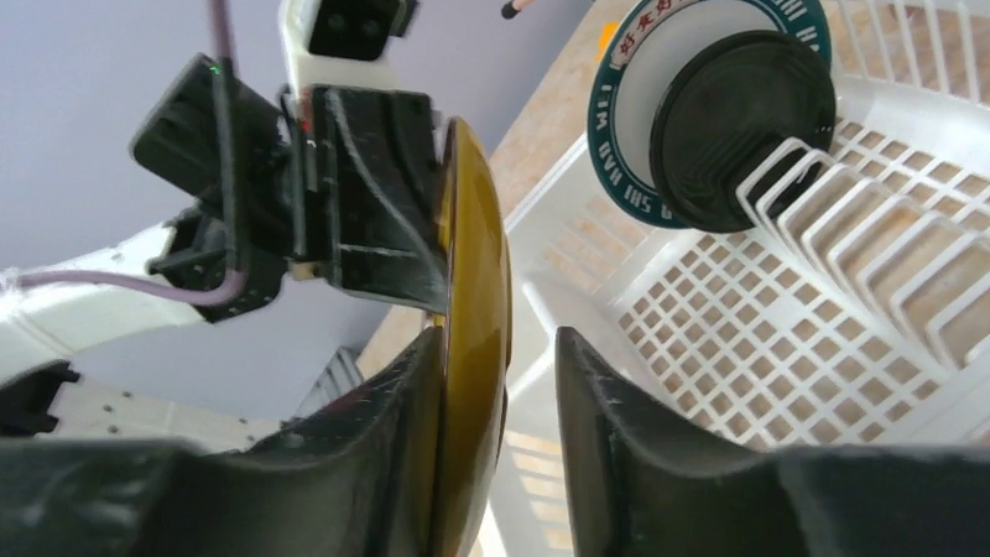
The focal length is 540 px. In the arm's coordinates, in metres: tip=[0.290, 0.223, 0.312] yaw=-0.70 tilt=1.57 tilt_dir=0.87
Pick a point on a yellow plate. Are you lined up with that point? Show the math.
Yellow plate: pixel (478, 321)
Going straight down, the gripper lands at: (822, 530)
Gap right in the image ≈ 0.007 m (as if seen from straight overhead; perspective puts the point's pixel left of the landing spot)
Gap up in the image ≈ -0.006 m (as if seen from straight overhead; perspective puts the point's pixel above the landing spot)
Image right, in the arm's axes = (cos(yaw), sin(yaw)) = (cos(-0.70), sin(-0.70)) = (0.765, -0.644)
Image up, in the arm's axes = (-sin(yaw), cos(yaw)) = (0.644, 0.765)
Move = gap right × image right + gap up × image up = 0.007 × (0.765, -0.644) + (-0.006) × (0.644, 0.765) = (0.001, -0.009) m
Goal = tip + move = (0.290, 0.223) + (0.001, -0.009) = (0.291, 0.214) m
Length of the move = √(0.001² + (-0.009)²) = 0.009 m
Lined up (within 0.02 m)? 0.009 < 0.02, so yes
